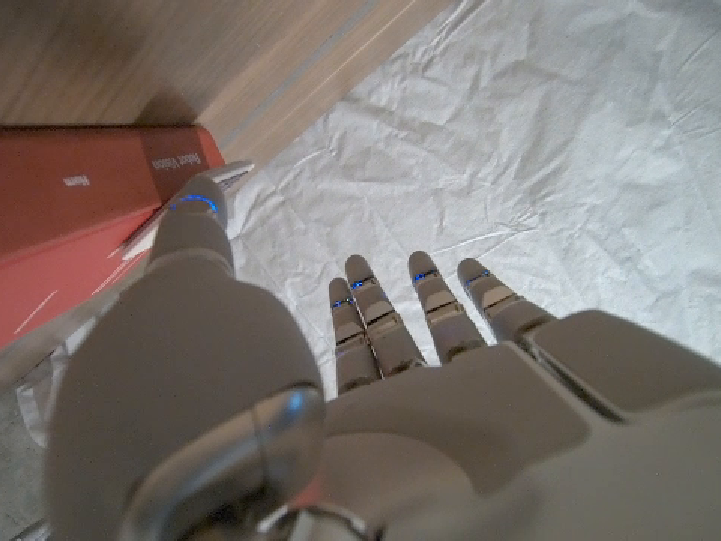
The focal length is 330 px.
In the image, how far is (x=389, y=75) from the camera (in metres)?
0.53

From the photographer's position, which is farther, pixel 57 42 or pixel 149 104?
pixel 149 104

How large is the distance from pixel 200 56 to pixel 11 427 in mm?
1037

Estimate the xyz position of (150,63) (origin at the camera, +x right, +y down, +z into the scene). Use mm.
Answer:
(-93, -84, 147)

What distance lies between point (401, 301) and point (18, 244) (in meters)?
0.56

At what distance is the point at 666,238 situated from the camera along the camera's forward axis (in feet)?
1.83

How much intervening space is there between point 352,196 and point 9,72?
497 mm

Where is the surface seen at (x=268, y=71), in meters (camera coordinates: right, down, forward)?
(-0.068, -0.132, 0.245)

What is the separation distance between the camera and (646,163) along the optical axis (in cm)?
52.5

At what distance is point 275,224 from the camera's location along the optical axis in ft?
2.02

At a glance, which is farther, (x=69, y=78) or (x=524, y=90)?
(x=524, y=90)

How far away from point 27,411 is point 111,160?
953 mm

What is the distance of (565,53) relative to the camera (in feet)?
1.62

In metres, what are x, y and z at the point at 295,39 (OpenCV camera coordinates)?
(-0.045, -0.143, 0.231)

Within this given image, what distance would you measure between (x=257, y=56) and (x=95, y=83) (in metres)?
0.10

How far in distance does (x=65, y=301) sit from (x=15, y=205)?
0.15m

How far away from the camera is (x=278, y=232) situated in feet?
2.03

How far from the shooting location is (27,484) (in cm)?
72.1

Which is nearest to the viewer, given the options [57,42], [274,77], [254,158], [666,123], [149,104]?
[57,42]

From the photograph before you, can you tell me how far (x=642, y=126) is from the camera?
51.1 cm

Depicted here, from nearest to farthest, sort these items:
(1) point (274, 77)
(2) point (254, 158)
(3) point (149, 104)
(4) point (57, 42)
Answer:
(4) point (57, 42) → (3) point (149, 104) → (1) point (274, 77) → (2) point (254, 158)

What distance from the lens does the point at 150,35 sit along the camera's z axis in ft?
0.43

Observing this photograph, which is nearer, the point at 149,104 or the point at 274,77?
the point at 149,104
